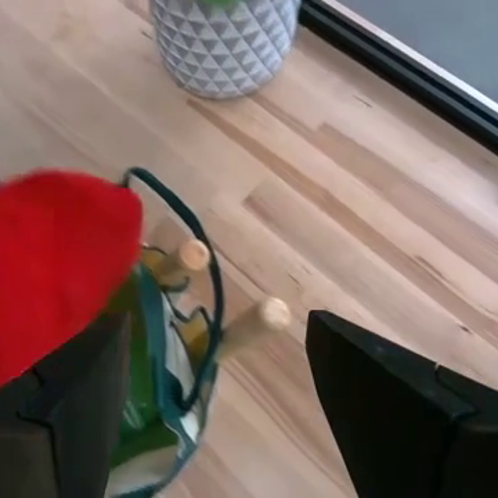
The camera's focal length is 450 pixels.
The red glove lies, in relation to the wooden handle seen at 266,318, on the left side of it in the image.
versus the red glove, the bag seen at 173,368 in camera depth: farther
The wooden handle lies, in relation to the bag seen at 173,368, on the right side of it in the image.
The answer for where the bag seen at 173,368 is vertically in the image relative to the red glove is down.
